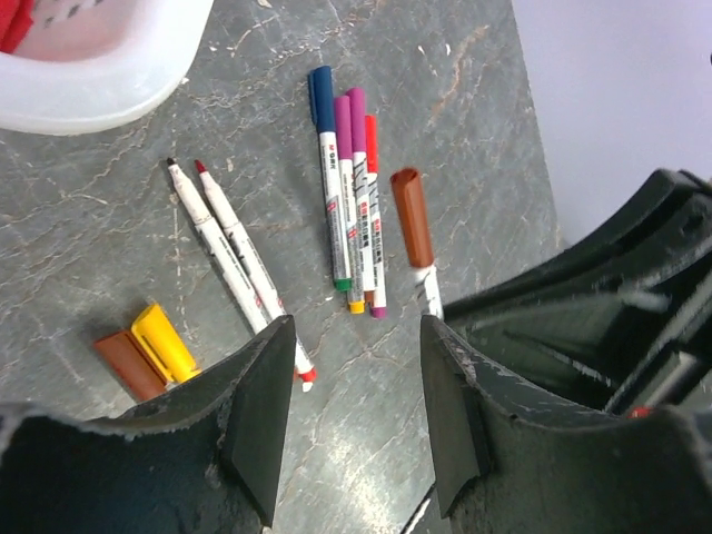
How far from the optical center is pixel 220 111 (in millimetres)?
225

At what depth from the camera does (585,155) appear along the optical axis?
1.885 ft

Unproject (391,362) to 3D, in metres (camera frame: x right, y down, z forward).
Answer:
(0.021, 0.070, 0.318)

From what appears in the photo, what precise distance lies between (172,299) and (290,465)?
119 mm

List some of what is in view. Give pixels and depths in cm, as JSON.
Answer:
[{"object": "table", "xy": [467, 111], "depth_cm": 42.0}]

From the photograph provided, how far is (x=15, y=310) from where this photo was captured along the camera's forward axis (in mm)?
159

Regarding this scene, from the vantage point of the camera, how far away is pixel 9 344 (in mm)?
157

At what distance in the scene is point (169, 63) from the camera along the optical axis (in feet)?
0.325

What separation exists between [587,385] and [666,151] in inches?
18.60

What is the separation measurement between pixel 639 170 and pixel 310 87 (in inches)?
18.67

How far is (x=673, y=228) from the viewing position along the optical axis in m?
0.154

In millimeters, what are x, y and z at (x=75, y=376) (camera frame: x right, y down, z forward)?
(-115, 44, 172)

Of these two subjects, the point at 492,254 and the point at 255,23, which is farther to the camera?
the point at 492,254

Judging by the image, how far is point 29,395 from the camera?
0.161 meters

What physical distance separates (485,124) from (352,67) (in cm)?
19.7

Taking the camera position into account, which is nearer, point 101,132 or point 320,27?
point 101,132

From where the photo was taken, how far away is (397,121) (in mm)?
336

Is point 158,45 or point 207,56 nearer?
point 158,45
